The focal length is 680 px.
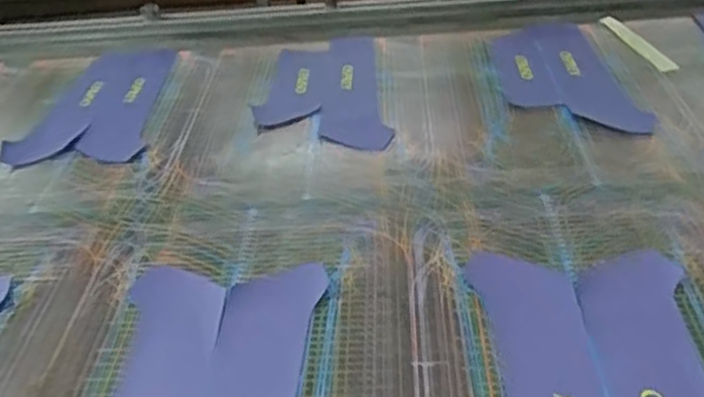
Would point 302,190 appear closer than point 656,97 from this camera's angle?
Yes

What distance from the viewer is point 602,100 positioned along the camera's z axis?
3.241 feet

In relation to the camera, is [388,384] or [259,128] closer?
[388,384]

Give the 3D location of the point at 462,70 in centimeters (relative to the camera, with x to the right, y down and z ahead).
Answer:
(17.6, -20.3, 107.6)

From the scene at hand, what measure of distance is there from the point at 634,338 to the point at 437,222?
0.25 metres

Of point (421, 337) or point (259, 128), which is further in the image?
point (259, 128)

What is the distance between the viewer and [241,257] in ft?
2.62

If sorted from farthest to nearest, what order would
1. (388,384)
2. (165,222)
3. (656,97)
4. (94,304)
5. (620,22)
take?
(620,22), (656,97), (165,222), (94,304), (388,384)

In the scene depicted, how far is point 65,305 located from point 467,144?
1.768 ft

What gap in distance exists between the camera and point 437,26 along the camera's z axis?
1.17 meters

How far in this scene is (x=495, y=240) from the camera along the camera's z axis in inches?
30.91

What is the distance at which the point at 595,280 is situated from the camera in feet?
2.38

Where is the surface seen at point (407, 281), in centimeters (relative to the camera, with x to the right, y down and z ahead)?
(6.1, 9.1, 74.5)

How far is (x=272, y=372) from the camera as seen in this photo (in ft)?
2.17

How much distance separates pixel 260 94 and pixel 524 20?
478mm

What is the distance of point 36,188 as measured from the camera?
93.1 centimetres

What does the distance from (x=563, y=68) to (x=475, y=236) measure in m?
0.41

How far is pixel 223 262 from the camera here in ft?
2.62

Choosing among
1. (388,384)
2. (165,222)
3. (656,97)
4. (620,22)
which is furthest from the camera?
(620,22)

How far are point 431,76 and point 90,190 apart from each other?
538mm

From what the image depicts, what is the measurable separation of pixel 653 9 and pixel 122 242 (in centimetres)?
97.3

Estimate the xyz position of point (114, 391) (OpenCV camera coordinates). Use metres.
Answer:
(-0.236, 0.191, 0.672)

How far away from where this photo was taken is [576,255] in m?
0.76
